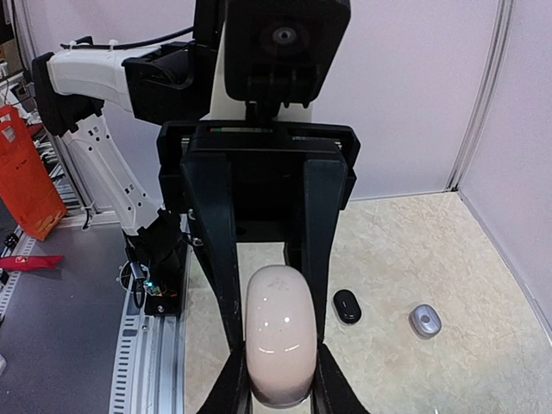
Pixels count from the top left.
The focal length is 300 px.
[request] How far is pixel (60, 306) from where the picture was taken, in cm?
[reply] 47.1 cm
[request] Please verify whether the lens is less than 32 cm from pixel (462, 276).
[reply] No
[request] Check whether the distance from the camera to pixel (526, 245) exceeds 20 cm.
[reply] Yes
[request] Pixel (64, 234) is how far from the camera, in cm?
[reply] 62.3 cm
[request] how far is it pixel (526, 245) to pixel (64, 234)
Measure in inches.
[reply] 44.6 in
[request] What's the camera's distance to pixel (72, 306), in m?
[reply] 0.475 m
